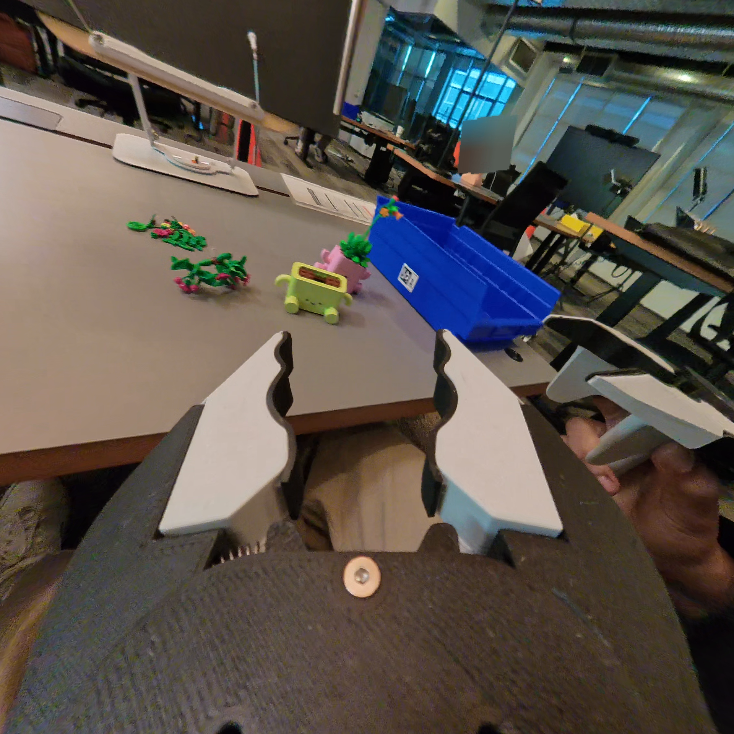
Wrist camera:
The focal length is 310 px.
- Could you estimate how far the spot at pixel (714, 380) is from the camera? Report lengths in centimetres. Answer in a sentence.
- The spot at pixel (714, 380) appears at a camera distance of 126 cm.
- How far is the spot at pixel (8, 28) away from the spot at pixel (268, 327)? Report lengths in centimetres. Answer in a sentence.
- The vector from the spot at pixel (8, 28) to the spot at pixel (268, 327) has a length of 437 cm.
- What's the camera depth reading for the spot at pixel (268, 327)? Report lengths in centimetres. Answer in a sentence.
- The camera sees the spot at pixel (268, 327) at a depth of 33 cm.
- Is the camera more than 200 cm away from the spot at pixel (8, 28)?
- yep
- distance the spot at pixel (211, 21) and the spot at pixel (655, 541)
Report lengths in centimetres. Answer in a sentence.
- The distance from the spot at pixel (211, 21) to the spot at pixel (655, 541) is 77 cm.
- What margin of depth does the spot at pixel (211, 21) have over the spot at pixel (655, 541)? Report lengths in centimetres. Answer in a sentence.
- How much farther the spot at pixel (211, 21) is than the spot at pixel (655, 541) from the camera: 23 cm.
